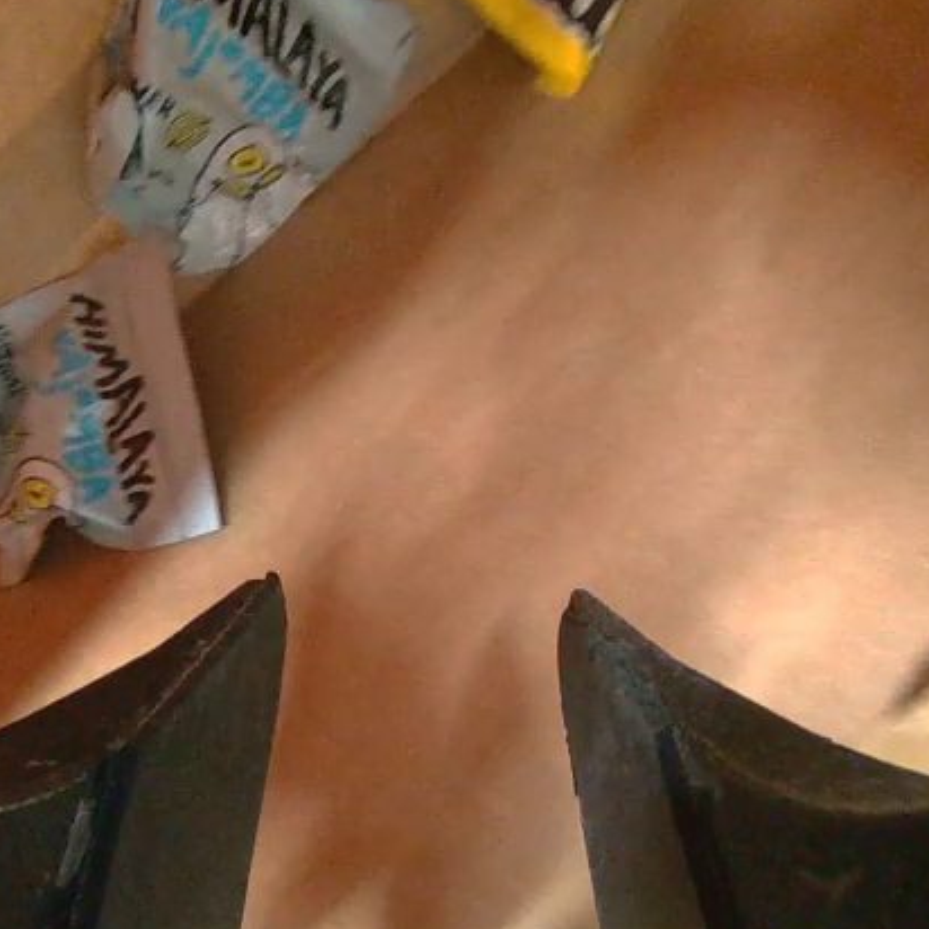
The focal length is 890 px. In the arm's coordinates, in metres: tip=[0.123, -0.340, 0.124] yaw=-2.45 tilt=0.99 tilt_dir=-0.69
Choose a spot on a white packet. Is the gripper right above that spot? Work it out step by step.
White packet: pixel (75, 427)
Where the gripper would land: (490, 599)
Offset right in the picture ≈ -0.131 m
Offset up in the picture ≈ 0.049 m
Picture right, in the arm's axes = (cos(yaw), sin(yaw)) = (cos(-2.45), sin(-2.45)) = (-0.770, -0.638)
Picture up, in the arm's axes = (-sin(yaw), cos(yaw)) = (0.638, -0.770)
Move = offset right × picture right + offset up × picture up = -0.131 × (-0.770, -0.638) + 0.049 × (0.638, -0.770) = (0.132, 0.046) m
Target = tip + move = (0.123, -0.340) + (0.132, 0.046) = (0.255, -0.294) m
Length of the move = √(0.132² + 0.046²) = 0.140 m
Lined up (within 0.02 m)? 0.140 ≥ 0.02, so no
